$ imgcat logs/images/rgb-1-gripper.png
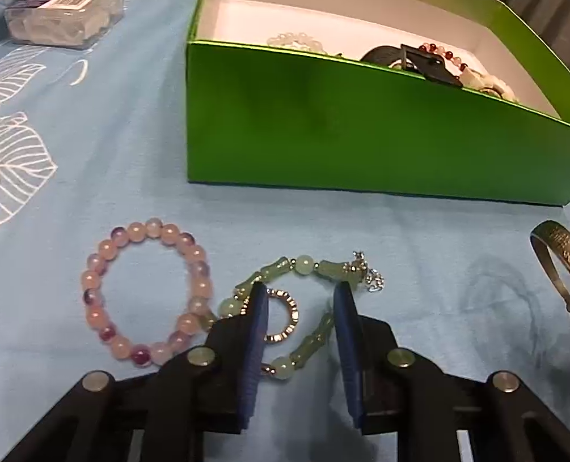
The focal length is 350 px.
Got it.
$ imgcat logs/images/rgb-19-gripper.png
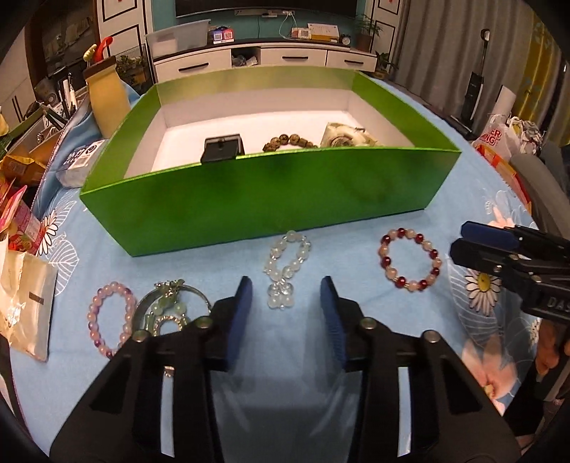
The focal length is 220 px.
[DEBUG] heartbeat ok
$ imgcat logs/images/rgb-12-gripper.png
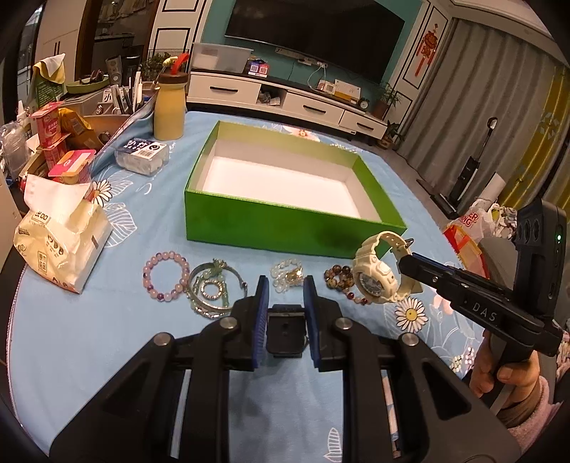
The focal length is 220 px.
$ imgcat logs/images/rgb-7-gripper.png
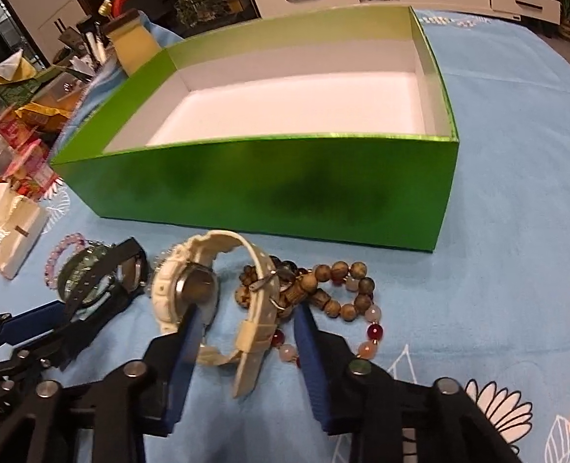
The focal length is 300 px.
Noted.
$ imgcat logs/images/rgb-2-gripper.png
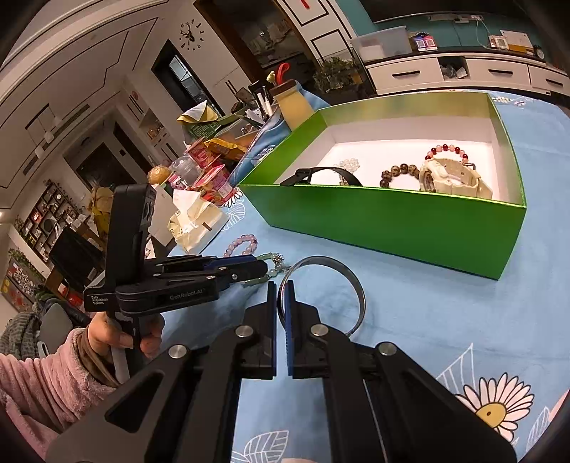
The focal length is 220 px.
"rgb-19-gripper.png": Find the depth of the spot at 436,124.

It's 336 millimetres away.

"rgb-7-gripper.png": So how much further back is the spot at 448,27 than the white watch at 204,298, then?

My estimate is 168 millimetres.

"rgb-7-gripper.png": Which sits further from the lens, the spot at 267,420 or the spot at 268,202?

The spot at 268,202 sits farther back.

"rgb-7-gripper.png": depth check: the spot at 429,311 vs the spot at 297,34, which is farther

Looks like the spot at 297,34.

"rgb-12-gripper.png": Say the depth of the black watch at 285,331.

It's about 101 millimetres away.

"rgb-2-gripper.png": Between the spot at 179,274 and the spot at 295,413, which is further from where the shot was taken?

Probably the spot at 179,274.

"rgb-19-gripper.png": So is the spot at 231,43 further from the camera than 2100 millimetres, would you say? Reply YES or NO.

NO

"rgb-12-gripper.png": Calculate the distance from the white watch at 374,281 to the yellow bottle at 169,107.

Around 439 millimetres.

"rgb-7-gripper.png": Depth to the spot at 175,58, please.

The depth is 298 millimetres.

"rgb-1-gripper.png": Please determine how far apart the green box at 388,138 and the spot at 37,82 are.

I'd say 209 millimetres.

